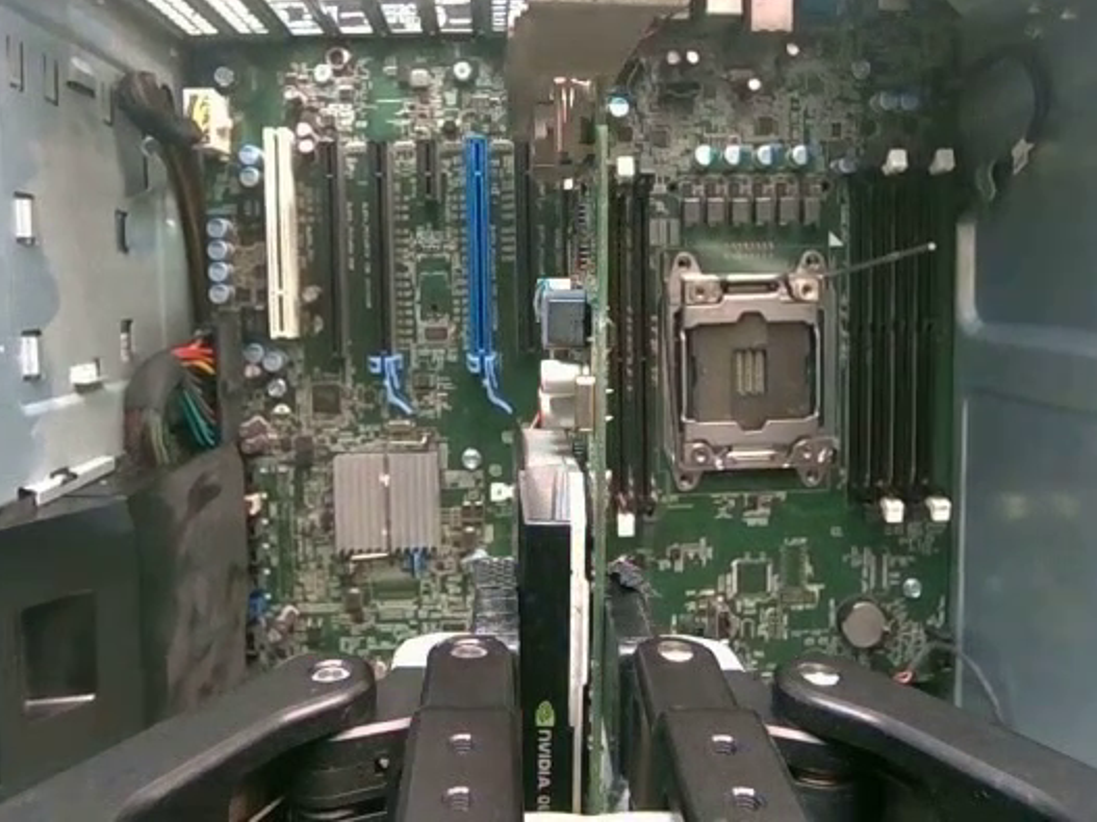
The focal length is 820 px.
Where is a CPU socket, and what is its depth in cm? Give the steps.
Pixel: (744, 342)
Opposite edges: (741, 276), (752, 469)
Apparent span = sqrt((752 - 741)^2 + (469 - 276)^2) = 193 px
Real span: about 8.4 cm
Depth = focal length * real span / apparent span = 820 * 8.4 / 193 = 35.7 cm
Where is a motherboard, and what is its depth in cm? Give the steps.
Pixel: (735, 265)
Opposite edges: (240, 343), (948, 324)
Apparent span = sqrt((948 - 240)^2 + (343 - 324)^2) = 708 px
Real span: about 30.5 cm
Depth = focal length * real span / apparent span = 820 * 30.5 / 708 = 35.3 cm
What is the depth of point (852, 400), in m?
0.356
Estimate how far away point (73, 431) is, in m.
0.251
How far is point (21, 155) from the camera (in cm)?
22.7
